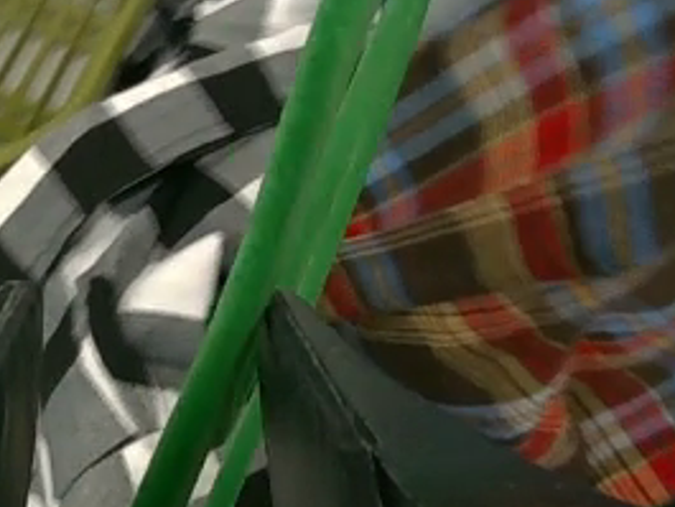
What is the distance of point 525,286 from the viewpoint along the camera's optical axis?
315 millimetres

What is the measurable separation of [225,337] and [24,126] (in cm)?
49.9

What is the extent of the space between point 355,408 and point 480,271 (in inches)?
9.12

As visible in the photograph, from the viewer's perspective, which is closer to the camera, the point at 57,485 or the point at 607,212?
the point at 607,212

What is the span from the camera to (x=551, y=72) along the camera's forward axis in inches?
12.13

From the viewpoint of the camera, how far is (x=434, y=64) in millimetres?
342

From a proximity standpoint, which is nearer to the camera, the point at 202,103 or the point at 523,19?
the point at 523,19

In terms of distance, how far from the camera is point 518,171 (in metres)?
0.316

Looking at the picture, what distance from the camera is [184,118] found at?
0.415 metres

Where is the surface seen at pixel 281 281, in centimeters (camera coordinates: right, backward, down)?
(-0.8, -13.8, 0.4)

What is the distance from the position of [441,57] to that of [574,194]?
0.081 metres

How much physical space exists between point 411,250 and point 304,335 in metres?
0.230

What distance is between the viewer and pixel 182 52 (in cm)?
46.0

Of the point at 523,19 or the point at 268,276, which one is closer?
the point at 268,276

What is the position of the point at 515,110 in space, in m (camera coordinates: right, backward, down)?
(0.054, -0.322, -0.045)

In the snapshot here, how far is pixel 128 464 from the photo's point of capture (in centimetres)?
34.5

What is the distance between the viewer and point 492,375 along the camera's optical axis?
1.272 ft
